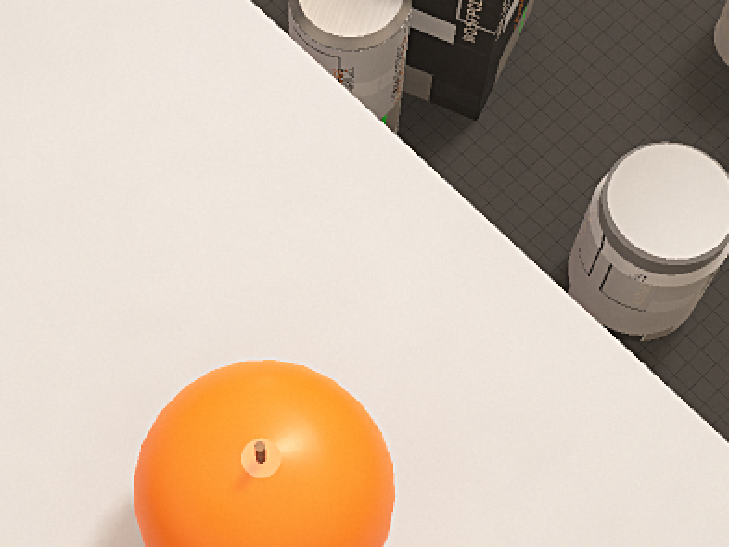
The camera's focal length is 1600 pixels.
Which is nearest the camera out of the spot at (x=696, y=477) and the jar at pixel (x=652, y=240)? the spot at (x=696, y=477)
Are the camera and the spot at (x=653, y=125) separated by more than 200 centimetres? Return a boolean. false
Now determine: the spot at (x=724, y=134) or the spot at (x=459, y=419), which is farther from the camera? the spot at (x=724, y=134)
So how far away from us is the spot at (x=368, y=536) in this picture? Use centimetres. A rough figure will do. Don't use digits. thirty-eight centimetres
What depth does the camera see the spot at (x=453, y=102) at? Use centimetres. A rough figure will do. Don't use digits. eighty centimetres
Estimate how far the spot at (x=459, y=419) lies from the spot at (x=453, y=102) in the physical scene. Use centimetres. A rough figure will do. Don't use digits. thirty-eight centimetres
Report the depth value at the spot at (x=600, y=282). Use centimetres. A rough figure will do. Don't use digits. seventy-three centimetres
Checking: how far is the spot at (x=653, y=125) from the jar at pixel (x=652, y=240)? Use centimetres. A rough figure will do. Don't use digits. fourteen centimetres
